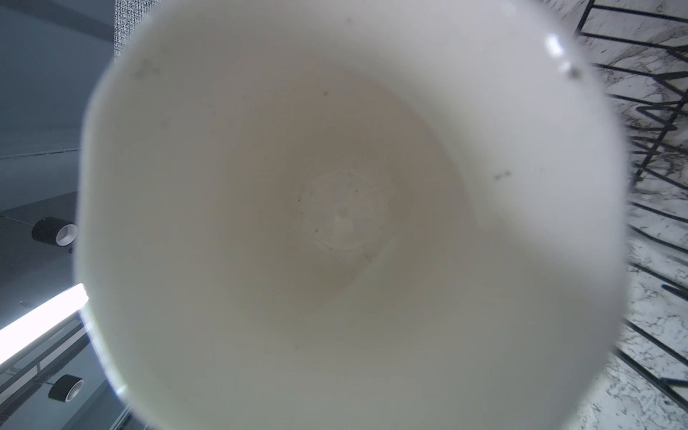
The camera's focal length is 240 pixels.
How far into the scene is the surface at column 608, row 385, counting from the camera? Roughly is fine. Reply in plain English.
Close to 26 cm.

Quick one: depth of the surface at column 319, row 391? Roughly is fine. Reply in plain English.
Looks like 6 cm.

So is the surface at column 363, row 346 further from the camera than 5 cm, would you say?
yes

Tell me: the surface at column 114, row 374 or the surface at column 338, row 342, which is nearer the camera? Reply in plain English.
The surface at column 114, row 374 sits closer.

From this vantage point, how far off is the surface at column 305, row 358? Roughly is fine. Reply in plain English.
Roughly 11 cm from the viewpoint.

